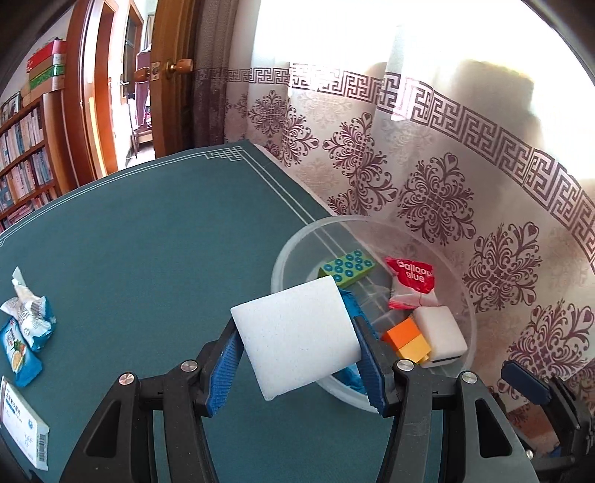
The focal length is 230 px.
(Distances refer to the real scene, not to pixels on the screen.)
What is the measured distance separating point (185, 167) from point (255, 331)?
1.288ft

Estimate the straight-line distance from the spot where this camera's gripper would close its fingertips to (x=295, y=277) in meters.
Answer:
0.09

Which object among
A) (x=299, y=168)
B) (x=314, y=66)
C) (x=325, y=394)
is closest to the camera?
(x=325, y=394)

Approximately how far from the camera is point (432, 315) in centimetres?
19.3

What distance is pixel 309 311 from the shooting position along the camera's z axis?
0.10m

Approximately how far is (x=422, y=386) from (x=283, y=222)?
260 millimetres

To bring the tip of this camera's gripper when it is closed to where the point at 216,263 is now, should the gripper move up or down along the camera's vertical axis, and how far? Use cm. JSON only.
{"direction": "up", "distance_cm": 3.2}

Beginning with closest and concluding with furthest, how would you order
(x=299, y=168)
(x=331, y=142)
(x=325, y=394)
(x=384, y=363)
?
(x=384, y=363) → (x=325, y=394) → (x=331, y=142) → (x=299, y=168)

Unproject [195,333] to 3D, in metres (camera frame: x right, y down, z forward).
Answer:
(-0.091, 0.063, 0.181)

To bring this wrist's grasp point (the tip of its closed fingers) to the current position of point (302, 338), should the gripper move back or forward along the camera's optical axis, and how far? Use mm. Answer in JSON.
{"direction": "back", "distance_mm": 36}

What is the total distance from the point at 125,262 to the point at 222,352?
219 millimetres

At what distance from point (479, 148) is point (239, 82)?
0.74 metres

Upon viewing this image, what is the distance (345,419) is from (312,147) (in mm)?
393

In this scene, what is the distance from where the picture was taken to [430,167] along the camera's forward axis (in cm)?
24.9

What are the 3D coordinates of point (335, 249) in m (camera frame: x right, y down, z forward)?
(0.043, -0.015, 0.272)

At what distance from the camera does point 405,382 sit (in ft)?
0.22

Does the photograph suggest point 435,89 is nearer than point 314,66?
Yes

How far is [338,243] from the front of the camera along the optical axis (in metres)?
0.27

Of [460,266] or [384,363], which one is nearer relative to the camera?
[384,363]

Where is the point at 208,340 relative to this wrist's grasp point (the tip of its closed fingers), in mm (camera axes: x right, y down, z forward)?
(-78, 33, 48)

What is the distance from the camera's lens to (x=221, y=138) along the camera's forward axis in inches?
30.71

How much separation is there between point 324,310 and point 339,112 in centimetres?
35.7

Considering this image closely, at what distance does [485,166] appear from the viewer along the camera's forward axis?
188 mm

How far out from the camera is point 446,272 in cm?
24.4

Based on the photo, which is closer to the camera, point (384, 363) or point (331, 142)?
point (384, 363)

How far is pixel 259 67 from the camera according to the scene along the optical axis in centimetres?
43.0

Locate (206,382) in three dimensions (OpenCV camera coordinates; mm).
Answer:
(-33, 43, 68)
